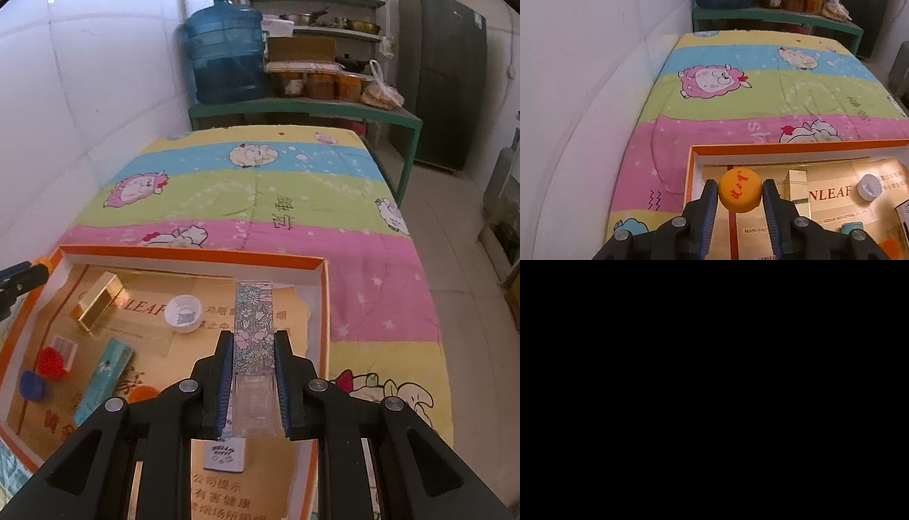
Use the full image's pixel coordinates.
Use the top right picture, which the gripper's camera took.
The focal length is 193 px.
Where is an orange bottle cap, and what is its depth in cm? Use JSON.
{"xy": [740, 190], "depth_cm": 11.8}
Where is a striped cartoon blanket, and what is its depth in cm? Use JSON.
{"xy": [768, 91], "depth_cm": 29.8}
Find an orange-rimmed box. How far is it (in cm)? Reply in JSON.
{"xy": [801, 145], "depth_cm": 18.7}
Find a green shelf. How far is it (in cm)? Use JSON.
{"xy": [774, 16], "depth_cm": 69.2}
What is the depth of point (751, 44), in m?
0.429
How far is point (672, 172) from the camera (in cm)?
19.5
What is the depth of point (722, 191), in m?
0.118
